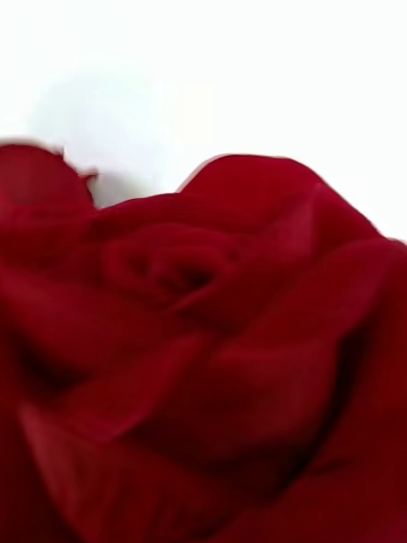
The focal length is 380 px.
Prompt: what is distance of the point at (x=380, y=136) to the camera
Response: 13.9 centimetres.

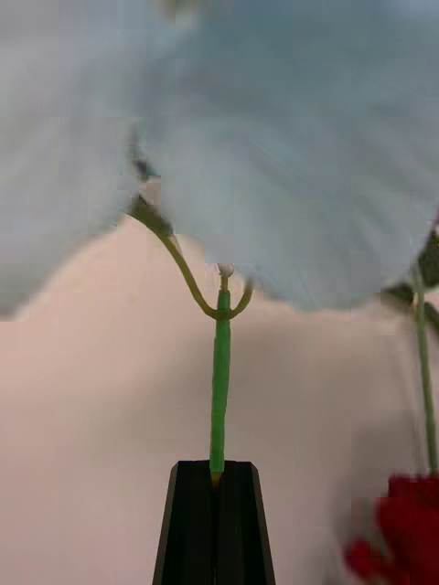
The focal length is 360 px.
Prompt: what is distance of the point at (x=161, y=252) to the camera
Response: 30.6 centimetres.

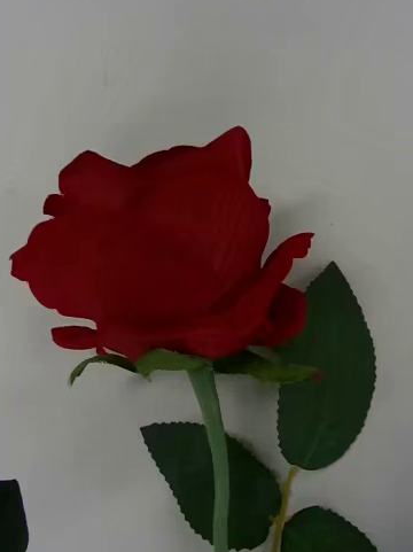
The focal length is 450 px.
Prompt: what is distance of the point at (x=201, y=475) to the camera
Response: 16.9 centimetres.

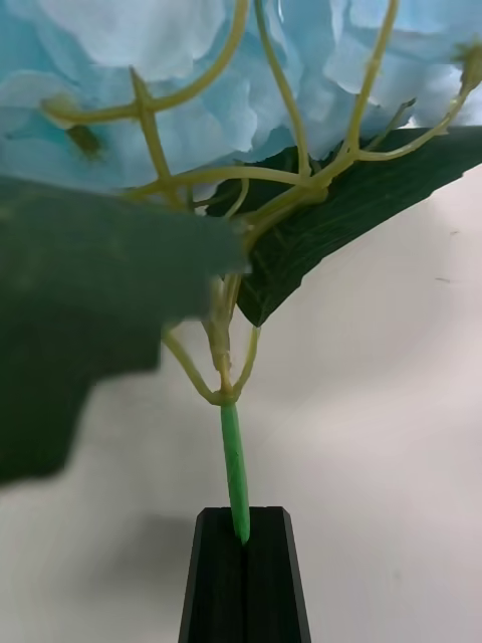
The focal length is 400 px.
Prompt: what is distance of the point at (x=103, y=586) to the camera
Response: 10.9 centimetres.

